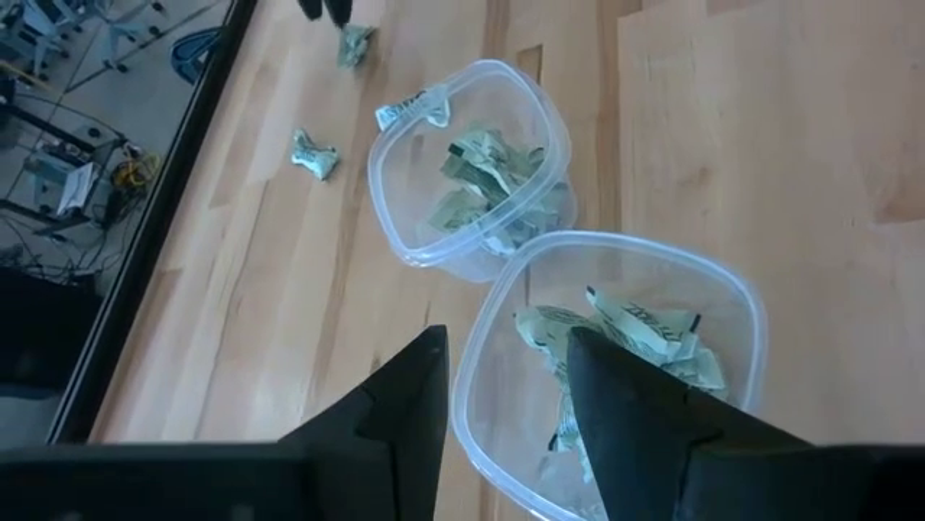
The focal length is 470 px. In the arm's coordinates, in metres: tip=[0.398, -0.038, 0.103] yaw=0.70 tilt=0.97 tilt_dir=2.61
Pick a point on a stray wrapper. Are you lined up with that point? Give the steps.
Stray wrapper: pixel (320, 158)
Going straight down, the gripper lands at: (600, 426)
Error right in the image ≈ -0.166 m
Error up in the image ≈ 0.196 m
Image right, in the arm's axes = (cos(yaw), sin(yaw)) = (cos(0.70), sin(0.70)) = (0.765, 0.644)
Image up, in the arm's axes = (-sin(yaw), cos(yaw)) = (-0.644, 0.765)
Move = error right · image right + error up · image up = -0.166 · (0.765, 0.644) + 0.196 · (-0.644, 0.765) = (-0.253, 0.043) m
New position = tip + move = (0.398, -0.038) + (-0.253, 0.043) = (0.145, 0.005) m
Distance to move = √((-0.253)² + 0.043²) = 0.257 m
Lined up (within 0.02 m)? 0.257 ≥ 0.02, so no
